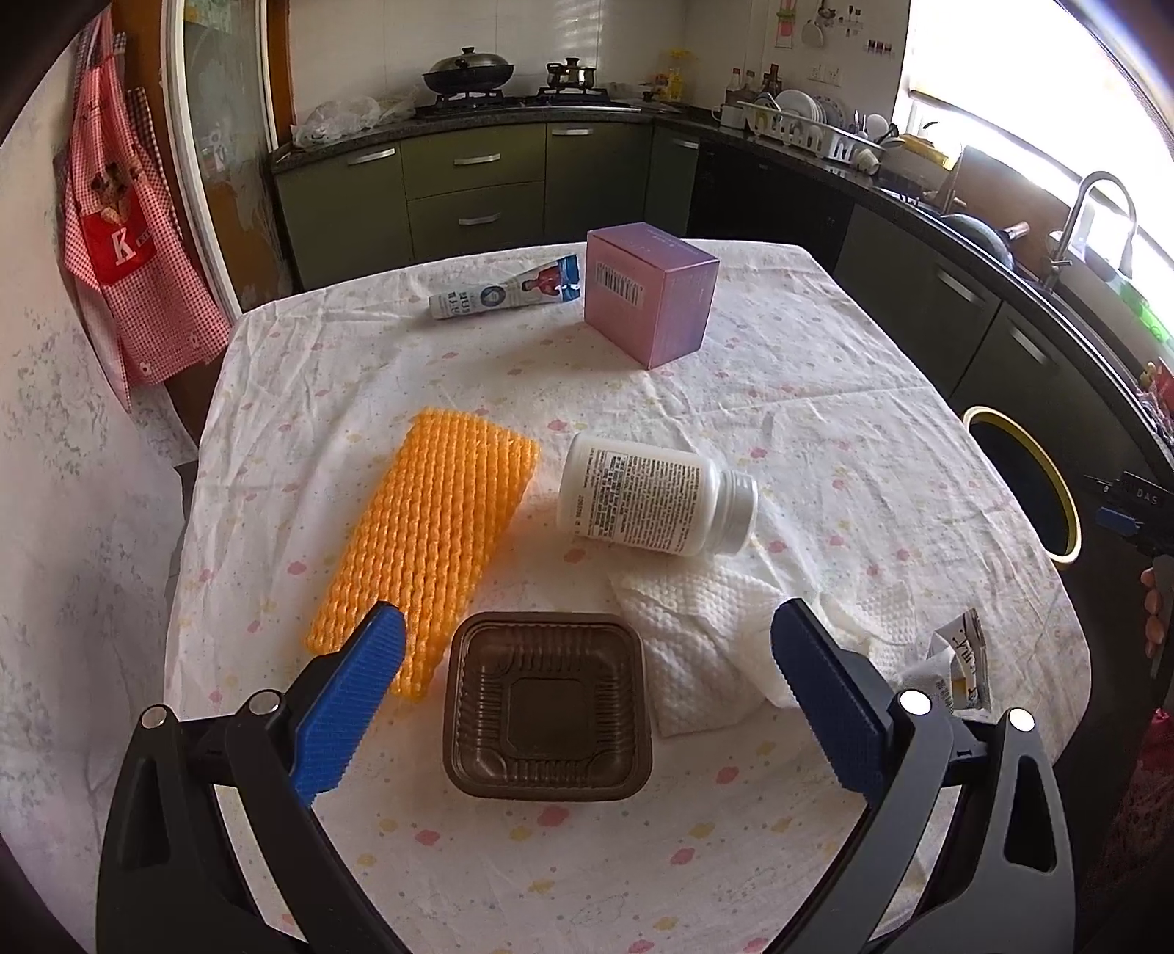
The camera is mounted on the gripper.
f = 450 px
### Figure out the length of the white pill bottle. Give it in cm. No need to be exact.
8

### Is the white pill bottle small enough across to fit a 2 centimetres opening?
No

### Need depth of the toothpaste tube @ (x=556, y=279) from the camera. Give it in cm. No need to be exact.
34

### Which is nearer in depth, the pink box or the white pill bottle?
white pill bottle

### Could you tell me how far apart the toothpaste tube @ (x=556, y=279) and the white pill bottle @ (x=625, y=492) really are? Give it in cm. No need to be exact.
23

